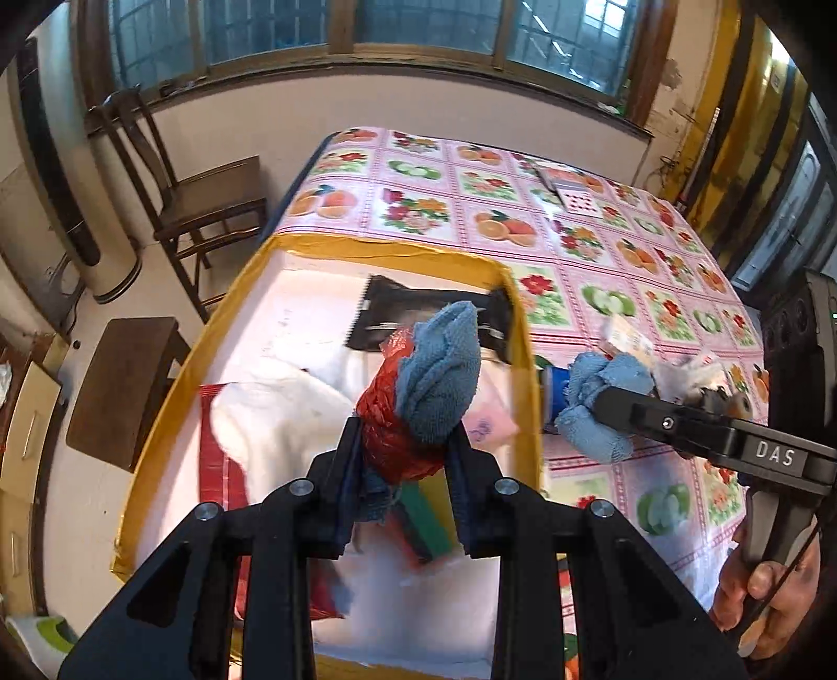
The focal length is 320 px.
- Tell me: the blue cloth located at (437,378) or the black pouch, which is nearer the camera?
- the blue cloth
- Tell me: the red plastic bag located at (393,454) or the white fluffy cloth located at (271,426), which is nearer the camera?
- the red plastic bag
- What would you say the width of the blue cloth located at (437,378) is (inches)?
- 1.0 inches
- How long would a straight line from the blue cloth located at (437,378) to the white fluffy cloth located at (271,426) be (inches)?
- 4.0 inches
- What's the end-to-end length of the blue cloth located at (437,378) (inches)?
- 1.8 inches
